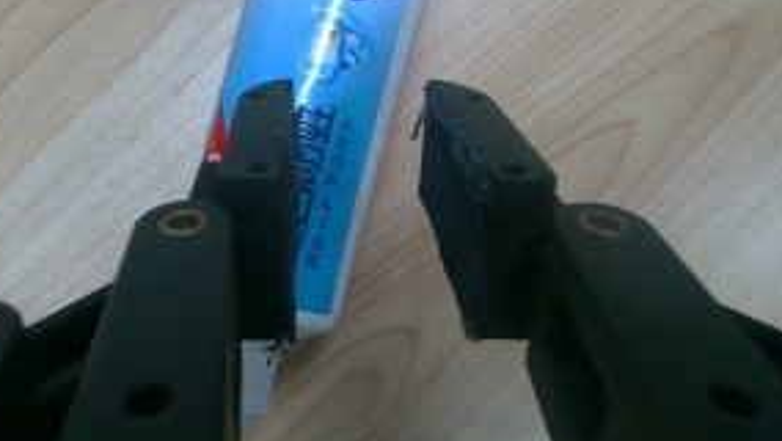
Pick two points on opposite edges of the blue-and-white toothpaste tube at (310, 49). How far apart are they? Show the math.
True size ≈ 3.7 cm
Endpoints: (241, 30), (400, 75)
Apparent size = sqrt((400 - 241)^2 + (75 - 30)^2) = 165 px
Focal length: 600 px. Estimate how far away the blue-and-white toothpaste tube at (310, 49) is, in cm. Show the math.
Distance = focal length * true size / apparent size = 600 * 3.7 / 165 = 13.5 cm
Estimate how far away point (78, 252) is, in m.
0.153
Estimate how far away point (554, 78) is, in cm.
15.6
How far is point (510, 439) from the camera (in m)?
0.146
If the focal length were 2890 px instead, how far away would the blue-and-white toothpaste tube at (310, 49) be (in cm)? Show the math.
Distance = focal length * true size / apparent size = 2890 * 3.7 / 165 = 64.8 cm
